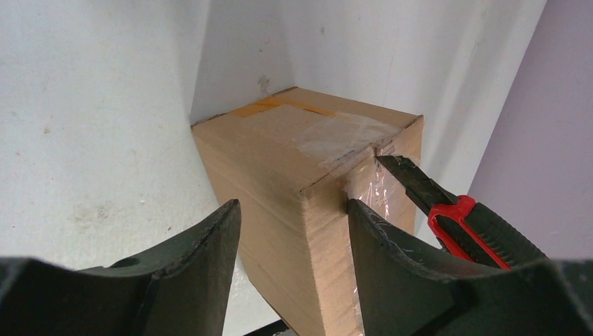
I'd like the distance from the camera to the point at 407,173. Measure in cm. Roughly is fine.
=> Its depth is about 15 centimetres.
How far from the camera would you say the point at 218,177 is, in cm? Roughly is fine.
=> The depth is 21 centimetres.
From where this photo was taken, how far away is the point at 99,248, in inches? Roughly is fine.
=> Depth: 8 inches.
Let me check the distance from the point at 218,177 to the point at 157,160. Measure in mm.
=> Roughly 42 millimetres in a straight line.
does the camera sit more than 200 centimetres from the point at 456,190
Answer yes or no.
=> No.
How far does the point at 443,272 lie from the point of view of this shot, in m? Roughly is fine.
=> 0.06 metres or so.
